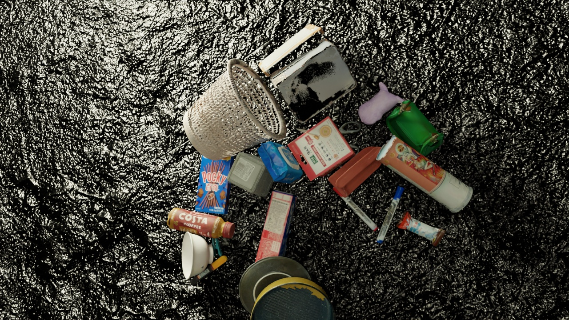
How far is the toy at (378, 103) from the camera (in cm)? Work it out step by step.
Edges: (390, 92), (365, 124)
Real size parallel to the image plane ≈ 10.0 cm
Apparent size = √((390 − 365)² + (124 − 92)²) = 41 px
Focal length ≈ 410 px
Distance = focal length × real size / apparent size = 410 × 10.0 / 41 = 100.0 cm
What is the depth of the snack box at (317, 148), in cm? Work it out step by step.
Edges: (299, 163), (342, 134)
Real size parallel to the image plane ≈ 13.1 cm
Apparent size = √((342 − 299)² + (163 − 134)²) = 52 px
Distance = focal length × real size / apparent size = 410 × 13.1 / 52 = 103.3 cm
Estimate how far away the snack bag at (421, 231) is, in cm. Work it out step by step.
Edges: (401, 219), (441, 239)
Real size parallel to the image plane ≈ 10.6 cm
Apparent size = √((441 − 401)² + (239 − 219)²) = 45 px
Distance = focal length × real size / apparent size = 410 × 10.6 / 45 = 96.6 cm
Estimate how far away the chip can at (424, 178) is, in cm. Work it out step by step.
Edges: (382, 146), (467, 204)
Real size parallel to the image plane ≈ 23.5 cm
Apparent size = √((467 − 382)² + (204 − 146)²) = 103 px
Distance = focal length × real size / apparent size = 410 × 23.5 / 103 = 93.5 cm
